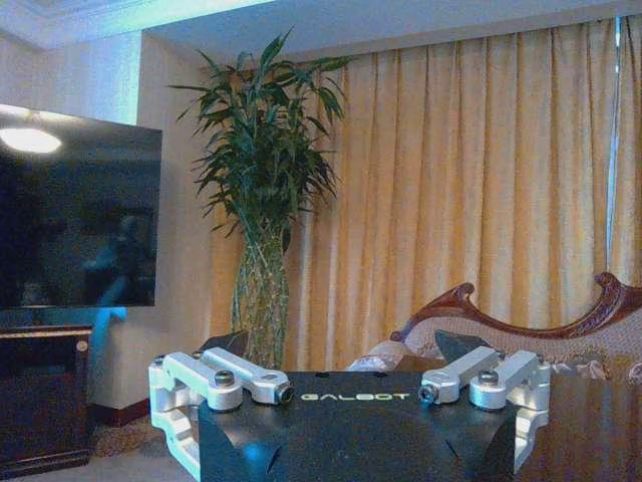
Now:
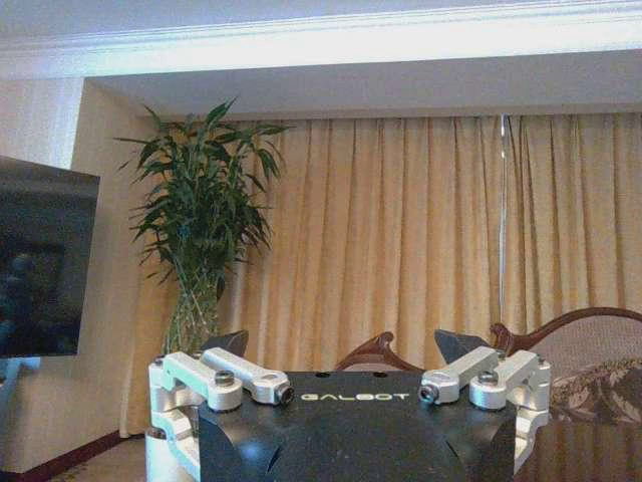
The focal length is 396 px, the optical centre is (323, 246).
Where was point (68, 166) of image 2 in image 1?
[134, 121]
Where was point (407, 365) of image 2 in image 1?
[489, 318]
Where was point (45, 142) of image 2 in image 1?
[112, 99]
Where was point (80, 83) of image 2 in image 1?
[138, 36]
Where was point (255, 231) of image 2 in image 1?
[319, 178]
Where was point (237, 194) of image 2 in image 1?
[298, 139]
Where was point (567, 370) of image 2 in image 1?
out of view
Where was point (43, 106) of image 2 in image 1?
[108, 65]
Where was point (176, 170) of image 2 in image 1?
[233, 117]
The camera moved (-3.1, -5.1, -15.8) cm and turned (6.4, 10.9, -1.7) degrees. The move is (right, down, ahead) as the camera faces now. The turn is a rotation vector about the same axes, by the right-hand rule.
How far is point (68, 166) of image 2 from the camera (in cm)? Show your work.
Same point in image 1: (134, 121)
Lens distortion: small
With the camera's turn undone = (134, 121) rotated by (-6.4, -10.9, 1.7) degrees = (43, 150)
Disparity in x = 43 − 68 = -25 px
Pixels from centre = 43 − 323 = -280 px
Depth = (focal length × move right − pixels from centre × move ahead) / disparity = (396 × (-3.1) − (-280) × (-15.8)) / (-25) = (-1227.6 − 4424) / (-25) = -5651.6 / (-25) = 226.1 cm
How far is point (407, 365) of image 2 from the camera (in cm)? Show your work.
Same point in image 1: (489, 318)
Lens distortion: small
With the camera's turn undone = (489, 318) rotated by (-6.4, -10.9, 1.7) degrees = (406, 363)
Disparity in y = 363 − 365 = -2 px, too small to triangulate
Estimated depth ≈ 200.2 cm
